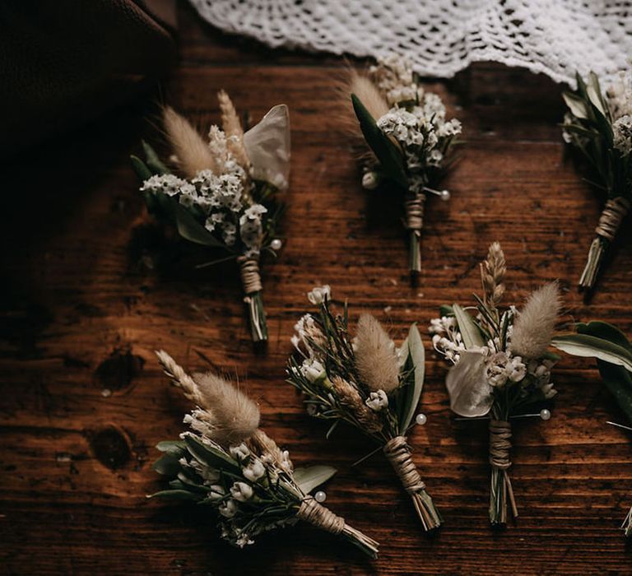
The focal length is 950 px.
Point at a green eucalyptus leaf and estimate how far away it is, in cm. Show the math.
Position in the image: (416, 375)
Endpoints: (403, 433), (416, 325)
Apparent size = √((416 − 403)² + (433 − 325)²) = 109 px
Real size ≈ 4.7 cm
Distance = focal length × real size / apparent size = 950 × 4.7 / 109 = 41.0 cm
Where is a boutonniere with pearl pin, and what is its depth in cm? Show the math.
Position in the image: (223, 192)
Endpoints: (218, 93), (265, 340)
Apparent size = √((265 − 218)² + (340 − 93)²) = 251 px
Real size ≈ 11.2 cm
Distance = focal length × real size / apparent size = 950 × 11.2 / 251 = 42.4 cm
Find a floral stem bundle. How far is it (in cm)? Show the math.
Position in the image: (499, 364)
Endpoints: (496, 524), (499, 245)
Apparent size = √((499 − 496)² + (524 − 245)²) = 279 px
Real size ≈ 11.9 cm
Distance = focal length × real size / apparent size = 950 × 11.9 / 279 = 40.5 cm
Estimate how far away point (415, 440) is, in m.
0.420
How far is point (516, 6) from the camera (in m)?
0.429
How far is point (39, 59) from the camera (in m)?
0.402
